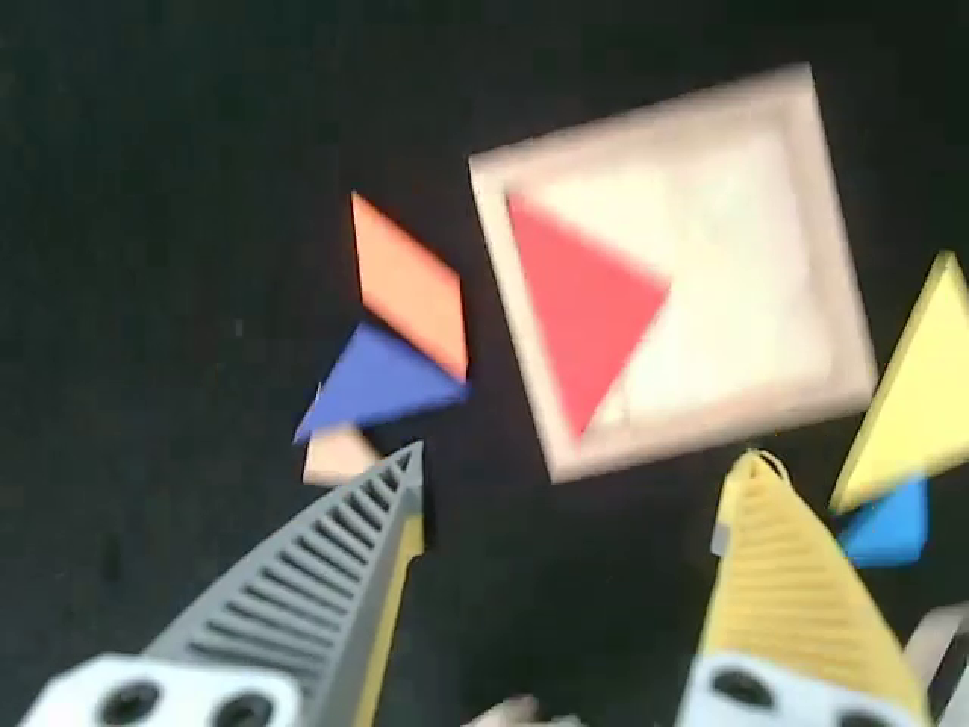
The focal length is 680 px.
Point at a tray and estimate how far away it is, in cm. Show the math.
Pixel: (825, 290)
Endpoints: (506, 315), (845, 234)
Apparent span = sqrt((845 - 506)^2 + (315 - 234)^2) = 349 px
Physical span ≈ 12.7 cm
Distance = focal length * physical span / apparent span = 680 * 12.7 / 349 = 24.7 cm
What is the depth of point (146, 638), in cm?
27.7
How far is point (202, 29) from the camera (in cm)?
24.3
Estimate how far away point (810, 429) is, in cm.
26.3
